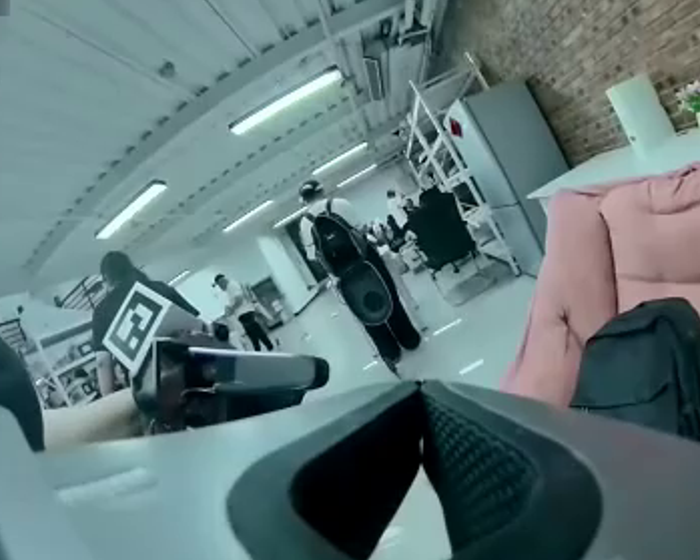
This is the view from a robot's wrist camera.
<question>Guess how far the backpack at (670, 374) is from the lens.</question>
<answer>About 0.24 metres from the camera.</answer>
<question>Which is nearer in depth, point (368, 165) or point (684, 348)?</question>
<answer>Point (684, 348) is closest.</answer>
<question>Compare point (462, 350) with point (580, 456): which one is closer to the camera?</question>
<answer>Point (580, 456), it seems.</answer>
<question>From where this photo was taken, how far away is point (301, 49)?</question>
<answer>That's 2.25 metres.</answer>
